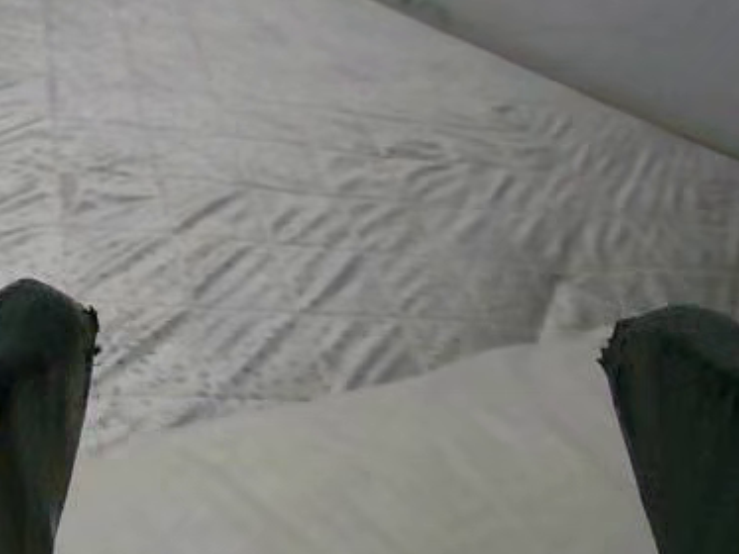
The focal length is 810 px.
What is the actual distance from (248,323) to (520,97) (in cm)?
68.3

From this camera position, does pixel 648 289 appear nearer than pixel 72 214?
No

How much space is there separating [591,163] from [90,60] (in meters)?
0.629

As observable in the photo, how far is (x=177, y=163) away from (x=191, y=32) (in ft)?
1.071

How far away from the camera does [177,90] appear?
35.83 inches

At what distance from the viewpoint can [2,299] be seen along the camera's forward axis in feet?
0.277

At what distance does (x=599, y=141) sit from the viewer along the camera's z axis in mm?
1133

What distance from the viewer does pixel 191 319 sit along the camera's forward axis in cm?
62.6

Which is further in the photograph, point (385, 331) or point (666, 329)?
point (385, 331)

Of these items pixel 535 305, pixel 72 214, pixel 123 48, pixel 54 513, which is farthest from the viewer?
pixel 123 48

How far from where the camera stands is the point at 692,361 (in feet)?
0.289

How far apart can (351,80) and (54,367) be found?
1.021 m

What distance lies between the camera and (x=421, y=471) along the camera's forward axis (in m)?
0.382

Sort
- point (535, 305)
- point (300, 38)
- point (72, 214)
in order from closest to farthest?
point (72, 214) < point (535, 305) < point (300, 38)

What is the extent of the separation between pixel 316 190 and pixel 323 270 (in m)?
0.129

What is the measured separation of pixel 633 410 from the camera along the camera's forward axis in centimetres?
10.4

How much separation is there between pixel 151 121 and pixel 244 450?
0.540m

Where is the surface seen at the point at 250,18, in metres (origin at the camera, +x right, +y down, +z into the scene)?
(-0.168, -0.362, 1.134)

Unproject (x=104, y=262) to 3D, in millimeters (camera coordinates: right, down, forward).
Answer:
(-216, -12, 645)

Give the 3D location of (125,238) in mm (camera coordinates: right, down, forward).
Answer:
(-208, -33, 676)

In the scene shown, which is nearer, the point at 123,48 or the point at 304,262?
the point at 304,262

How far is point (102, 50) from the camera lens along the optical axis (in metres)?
0.932

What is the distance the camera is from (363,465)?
379 mm
